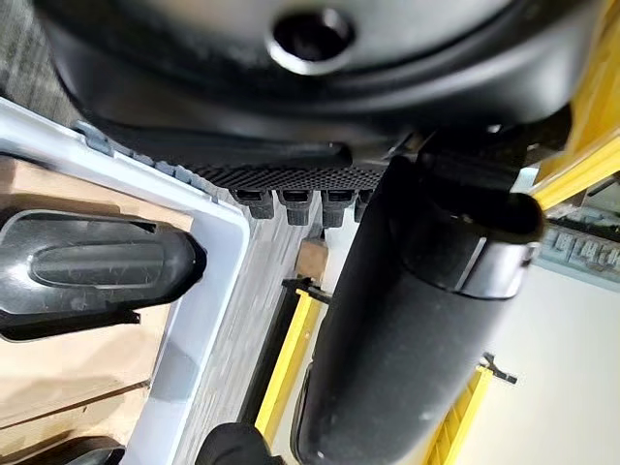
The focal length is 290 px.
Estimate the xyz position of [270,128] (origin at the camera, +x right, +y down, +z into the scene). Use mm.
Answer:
(-9, -21, 53)

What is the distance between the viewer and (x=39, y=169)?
28.6 centimetres

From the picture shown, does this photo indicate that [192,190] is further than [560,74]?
Yes

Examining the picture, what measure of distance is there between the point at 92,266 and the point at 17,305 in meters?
0.071

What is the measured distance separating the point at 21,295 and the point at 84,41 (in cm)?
36.2

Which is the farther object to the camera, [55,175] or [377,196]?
[55,175]

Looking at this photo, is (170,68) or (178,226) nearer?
(170,68)

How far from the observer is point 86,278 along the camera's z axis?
331 mm

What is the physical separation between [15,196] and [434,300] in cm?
39.1

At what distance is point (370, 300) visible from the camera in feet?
0.206

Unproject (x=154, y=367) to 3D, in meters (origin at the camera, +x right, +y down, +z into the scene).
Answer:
(-0.293, 0.215, 0.512)

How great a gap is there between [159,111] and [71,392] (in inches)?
19.99

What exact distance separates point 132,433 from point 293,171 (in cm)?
64.2

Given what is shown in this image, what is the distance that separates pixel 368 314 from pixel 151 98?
58 millimetres

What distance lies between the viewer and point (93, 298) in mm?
347

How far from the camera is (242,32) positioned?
4.2 cm

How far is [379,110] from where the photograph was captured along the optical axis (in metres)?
0.050

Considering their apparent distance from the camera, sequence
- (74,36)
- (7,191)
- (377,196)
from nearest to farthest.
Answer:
(74,36) < (377,196) < (7,191)

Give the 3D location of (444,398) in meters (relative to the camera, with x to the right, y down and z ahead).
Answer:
(0.029, 0.037, 0.069)

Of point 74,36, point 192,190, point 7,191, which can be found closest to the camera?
point 74,36

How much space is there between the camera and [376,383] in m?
0.068

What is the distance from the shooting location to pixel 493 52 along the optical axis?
0.041 m

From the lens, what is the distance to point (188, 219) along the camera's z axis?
0.470 metres
